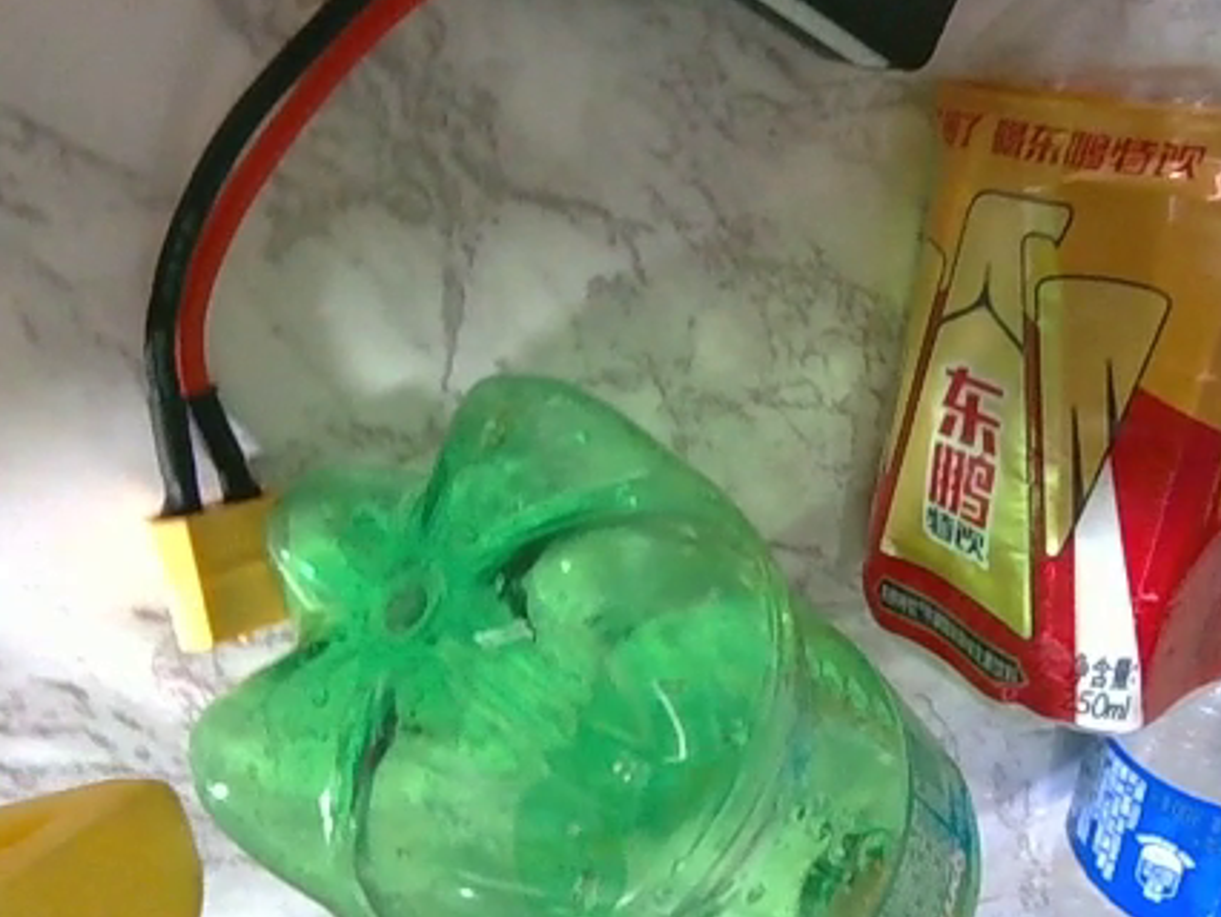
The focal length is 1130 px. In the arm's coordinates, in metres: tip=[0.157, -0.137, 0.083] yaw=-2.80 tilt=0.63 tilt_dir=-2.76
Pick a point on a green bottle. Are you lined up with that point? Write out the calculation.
Green bottle: pixel (577, 795)
Going straight down, the gripper lands at: (616, 721)
Offset right in the picture ≈ -0.005 m
Offset up in the picture ≈ -0.006 m
Picture right, in the arm's axes = (cos(yaw), sin(yaw)) = (cos(-2.80), sin(-2.80)) = (-0.942, -0.335)
Picture up, in the arm's axes = (-sin(yaw), cos(yaw)) = (0.335, -0.942)
Move = offset right * picture right + offset up * picture up = -0.005 * (-0.942, -0.335) + (-0.006) * (0.335, -0.942) = (0.003, 0.007) m
New position = tip + move = (0.157, -0.137) + (0.003, 0.007) = (0.160, -0.130) m
Distance to move = sqrt(0.003^2 + 0.007^2) = 0.008 m
Lined up (within 0.02 m)? 0.008 < 0.02, so yes
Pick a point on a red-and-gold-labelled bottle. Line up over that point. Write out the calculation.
Red-and-gold-labelled bottle: pixel (1110, 379)
Going straight down, the gripper lands at: (616, 721)
Offset right in the picture ≈ 0.080 m
Offset up in the picture ≈ 0.014 m
Picture right, in the arm's axes = (cos(yaw), sin(yaw)) = (cos(-2.80), sin(-2.80)) = (-0.942, -0.335)
Picture up, in the arm's axes = (-sin(yaw), cos(yaw)) = (0.335, -0.942)
Move = offset right * picture right + offset up * picture up = 0.080 * (-0.942, -0.335) + 0.014 * (0.335, -0.942) = (-0.071, -0.040) m
New position = tip + move = (0.157, -0.137) + (-0.071, -0.040) = (0.086, -0.177) m
Distance to move = sqrt((-0.071)^2 + (-0.040)^2) = 0.081 m
Lined up to begin with (within 0.02 m)? 0.081 >= 0.02, so no
